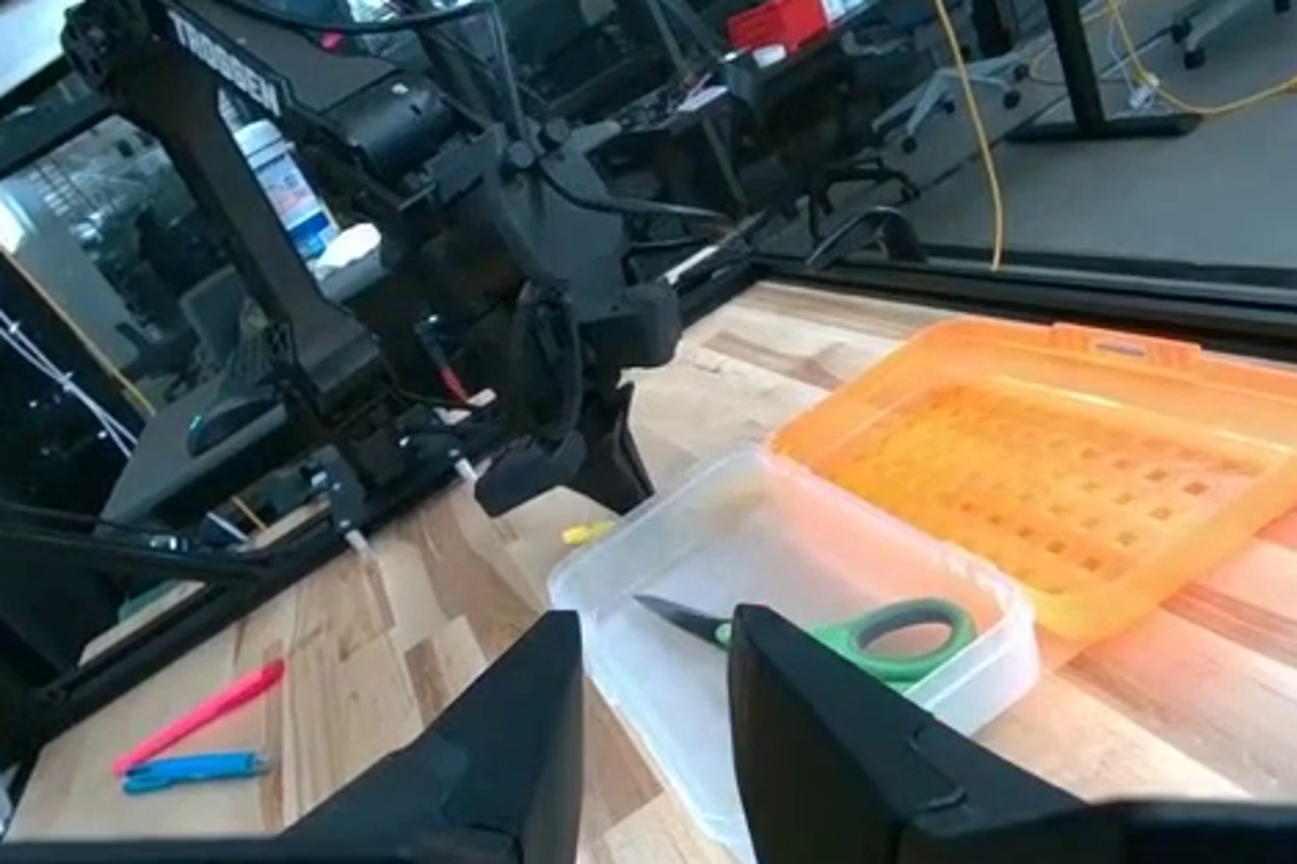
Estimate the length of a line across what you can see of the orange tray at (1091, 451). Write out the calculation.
True size ≈ 21.1 cm
Edge pixels: (815, 407), (1263, 526)
Apparent size = √((1263 - 815)² + (526 - 407)²) = 464 px
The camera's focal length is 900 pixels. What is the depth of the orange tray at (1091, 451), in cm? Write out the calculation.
Depth = focal length × true size / apparent size = 900 × 21.1 / 464 = 40.9 cm
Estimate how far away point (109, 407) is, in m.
3.494
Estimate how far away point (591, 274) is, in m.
0.412
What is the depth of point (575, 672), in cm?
8.5
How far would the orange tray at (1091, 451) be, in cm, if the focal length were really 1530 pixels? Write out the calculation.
Depth = focal length × true size / apparent size = 1530 × 21.1 / 464 = 69.6 cm
